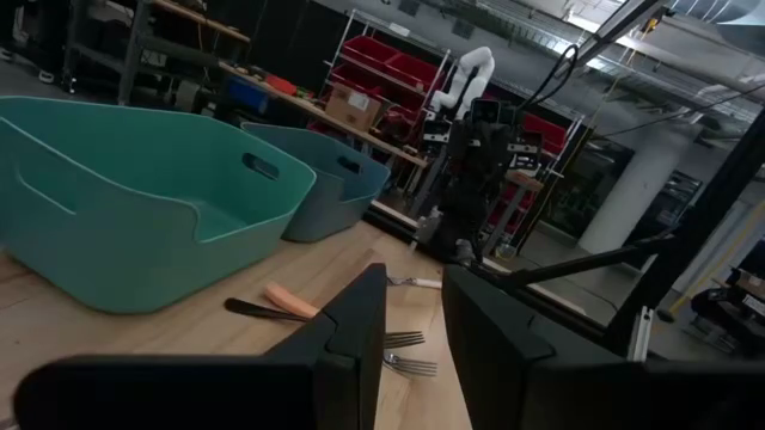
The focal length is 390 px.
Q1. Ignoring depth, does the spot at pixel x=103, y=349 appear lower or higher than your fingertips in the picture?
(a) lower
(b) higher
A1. (a)

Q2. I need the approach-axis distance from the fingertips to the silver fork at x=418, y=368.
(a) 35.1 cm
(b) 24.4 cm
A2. (b)

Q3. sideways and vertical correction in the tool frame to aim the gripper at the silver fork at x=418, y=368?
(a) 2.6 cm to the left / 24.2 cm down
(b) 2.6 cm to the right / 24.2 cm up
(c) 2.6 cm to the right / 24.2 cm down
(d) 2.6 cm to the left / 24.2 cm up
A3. (c)

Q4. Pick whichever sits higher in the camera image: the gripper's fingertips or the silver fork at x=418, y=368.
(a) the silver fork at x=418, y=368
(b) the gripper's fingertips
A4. (b)

